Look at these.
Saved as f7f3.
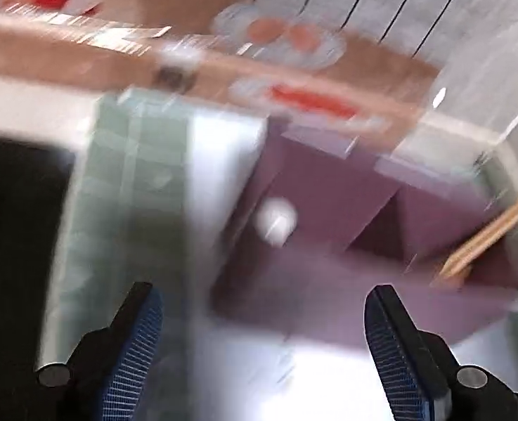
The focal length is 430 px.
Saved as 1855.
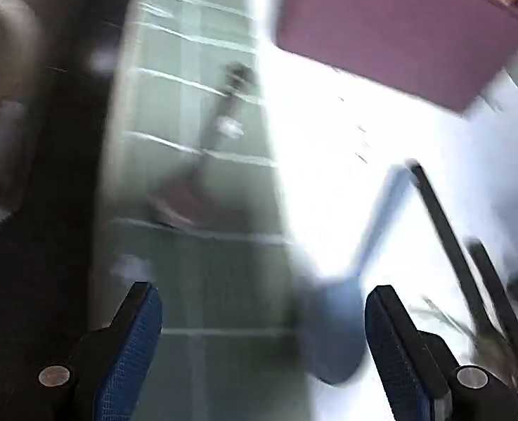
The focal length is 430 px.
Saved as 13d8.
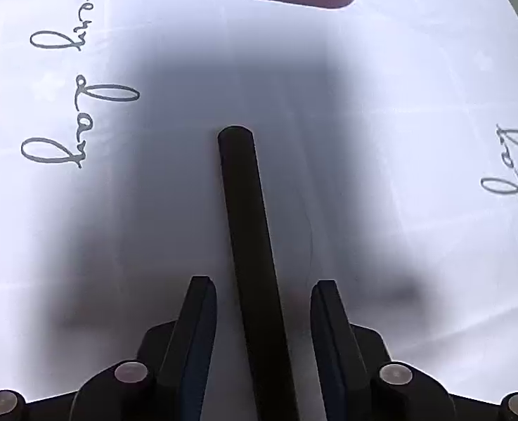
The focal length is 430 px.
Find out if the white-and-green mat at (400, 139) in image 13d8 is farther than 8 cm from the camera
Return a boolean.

True

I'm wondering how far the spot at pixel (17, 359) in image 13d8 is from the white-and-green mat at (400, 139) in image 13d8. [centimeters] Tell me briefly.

Roughly 15.8 cm in a straight line.

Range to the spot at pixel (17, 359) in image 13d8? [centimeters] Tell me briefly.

Approximately 11.5 cm.

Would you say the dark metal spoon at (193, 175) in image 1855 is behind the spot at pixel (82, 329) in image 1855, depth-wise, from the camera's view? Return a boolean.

True

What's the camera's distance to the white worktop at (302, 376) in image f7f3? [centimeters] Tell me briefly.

It's 27.1 cm away.

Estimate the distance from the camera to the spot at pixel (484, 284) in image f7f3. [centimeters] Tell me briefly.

It's roughly 27.2 cm from the lens.

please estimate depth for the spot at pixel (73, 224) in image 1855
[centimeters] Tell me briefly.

Roughly 17.9 cm from the viewpoint.

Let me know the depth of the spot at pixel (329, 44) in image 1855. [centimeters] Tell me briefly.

I'd say 28.6 cm.

